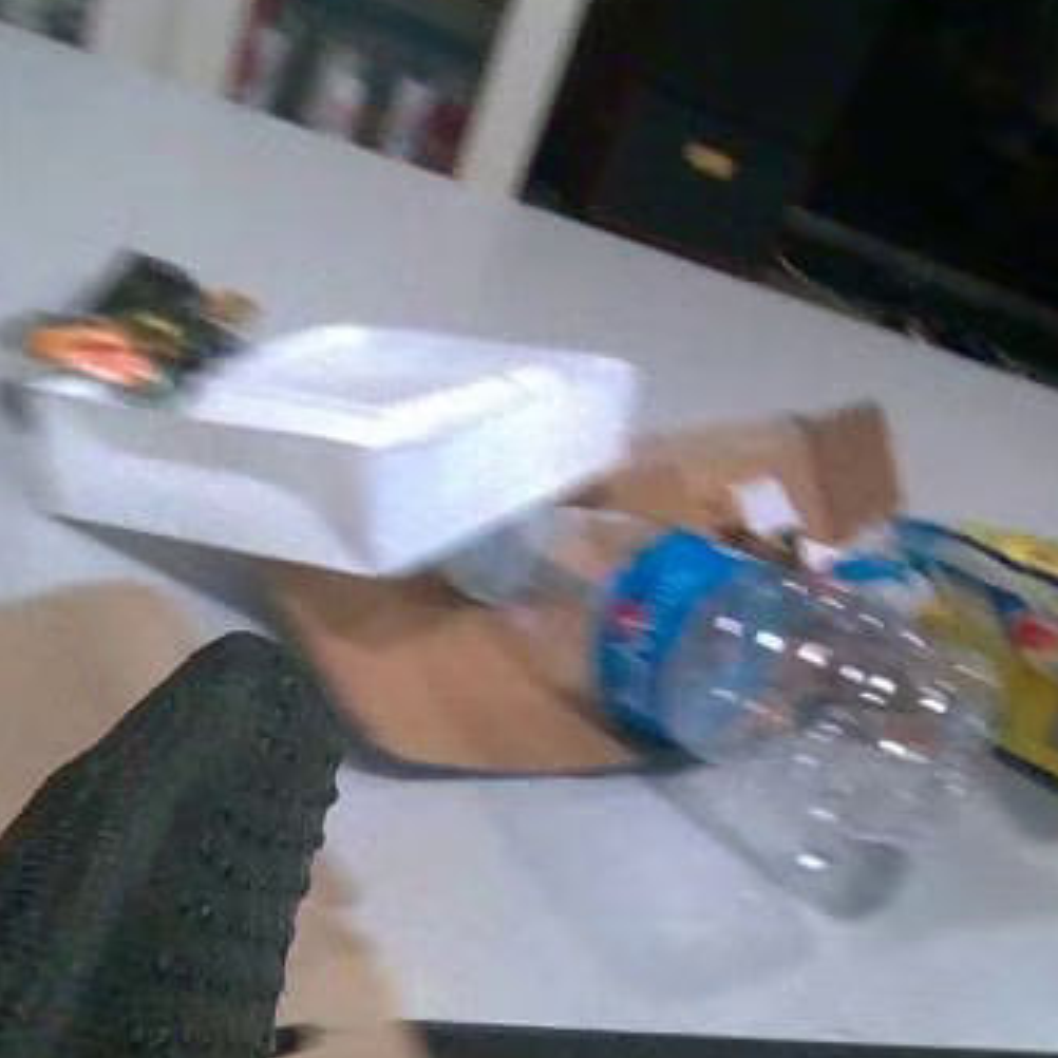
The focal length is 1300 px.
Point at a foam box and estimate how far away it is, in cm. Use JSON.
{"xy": [359, 451], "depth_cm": 27.3}
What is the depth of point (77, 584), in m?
0.267
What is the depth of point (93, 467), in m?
0.297
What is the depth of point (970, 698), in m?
0.301
